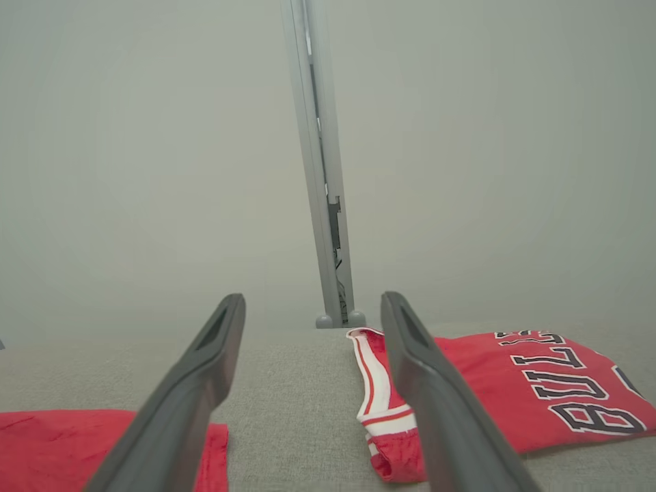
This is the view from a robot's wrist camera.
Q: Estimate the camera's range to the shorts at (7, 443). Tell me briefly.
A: 23.7 centimeters from the camera.
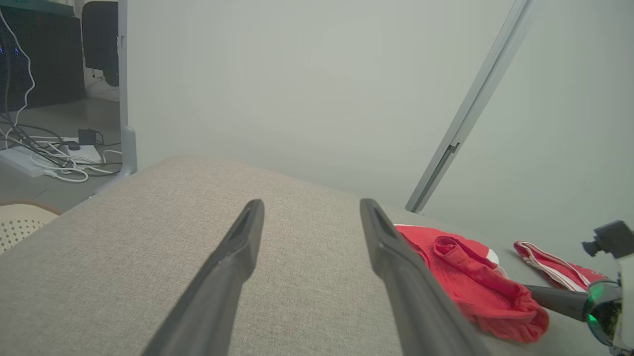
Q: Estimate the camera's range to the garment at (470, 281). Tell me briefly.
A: 27.2 centimeters from the camera.
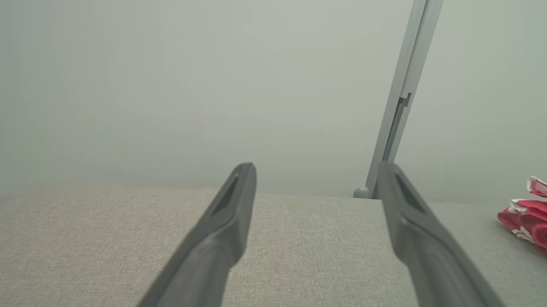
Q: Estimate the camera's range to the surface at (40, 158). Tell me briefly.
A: 70.0 centimeters from the camera.
